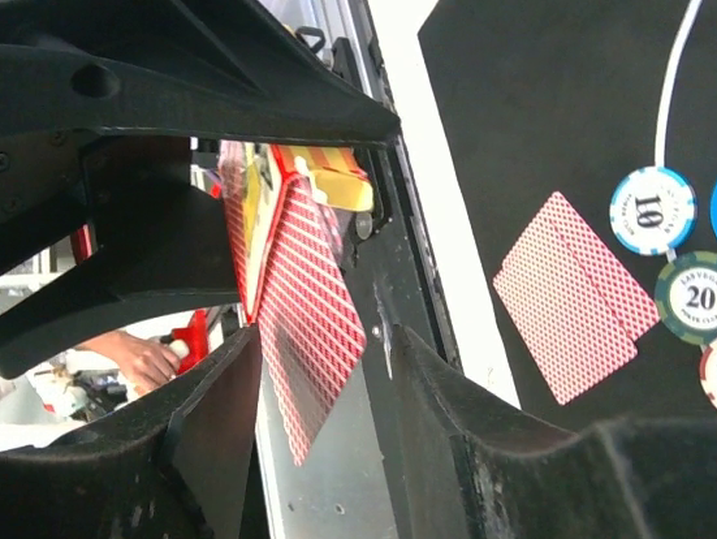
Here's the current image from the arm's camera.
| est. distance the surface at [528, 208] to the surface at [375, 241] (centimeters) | 19 |
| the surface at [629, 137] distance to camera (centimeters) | 25 |
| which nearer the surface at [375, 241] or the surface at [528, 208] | surface at [528, 208] |
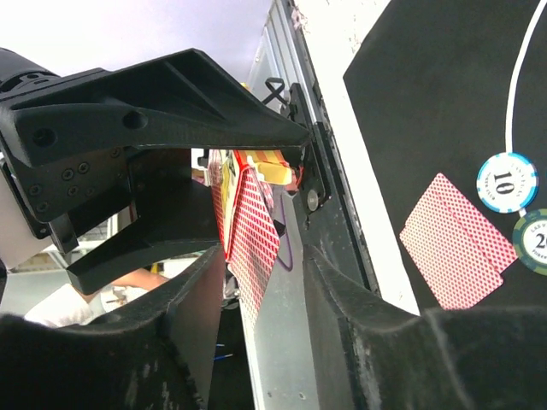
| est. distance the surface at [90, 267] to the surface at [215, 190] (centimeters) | 8 |
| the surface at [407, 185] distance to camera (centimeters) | 31 |
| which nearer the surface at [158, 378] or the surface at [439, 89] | surface at [158, 378] |
